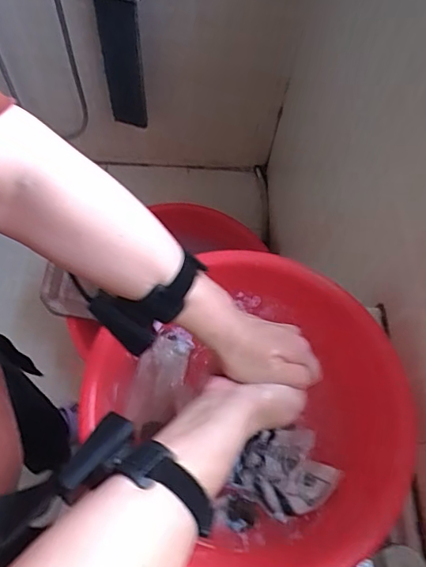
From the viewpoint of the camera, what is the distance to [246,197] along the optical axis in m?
1.699

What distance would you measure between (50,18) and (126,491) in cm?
121.4

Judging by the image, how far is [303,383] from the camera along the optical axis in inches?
17.51

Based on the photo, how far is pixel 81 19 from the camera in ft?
3.761

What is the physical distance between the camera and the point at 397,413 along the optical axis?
0.525 meters

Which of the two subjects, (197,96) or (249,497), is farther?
(197,96)

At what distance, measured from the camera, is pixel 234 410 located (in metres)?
0.400

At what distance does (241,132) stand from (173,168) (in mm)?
301

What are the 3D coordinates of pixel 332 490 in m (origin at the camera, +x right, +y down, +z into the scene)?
(0.129, 0.223, 0.535)

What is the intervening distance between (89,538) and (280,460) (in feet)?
0.982

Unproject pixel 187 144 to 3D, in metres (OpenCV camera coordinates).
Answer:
(-0.088, -0.481, 1.594)

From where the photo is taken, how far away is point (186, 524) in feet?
1.068

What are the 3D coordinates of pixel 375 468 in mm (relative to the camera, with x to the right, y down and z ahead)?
(172, 196, 525)

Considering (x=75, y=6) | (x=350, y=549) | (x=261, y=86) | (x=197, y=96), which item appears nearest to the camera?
(x=350, y=549)

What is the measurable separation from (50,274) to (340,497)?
35.07 inches

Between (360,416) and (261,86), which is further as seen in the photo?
(261,86)

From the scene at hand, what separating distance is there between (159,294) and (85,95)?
1.152m

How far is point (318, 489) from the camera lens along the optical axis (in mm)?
534

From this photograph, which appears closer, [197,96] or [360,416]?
[360,416]

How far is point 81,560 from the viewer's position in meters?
0.287

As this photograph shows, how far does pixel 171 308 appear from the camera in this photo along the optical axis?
402mm

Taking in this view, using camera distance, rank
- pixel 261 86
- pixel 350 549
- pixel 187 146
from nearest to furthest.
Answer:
pixel 350 549 → pixel 261 86 → pixel 187 146

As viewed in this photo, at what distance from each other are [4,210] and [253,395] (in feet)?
0.834
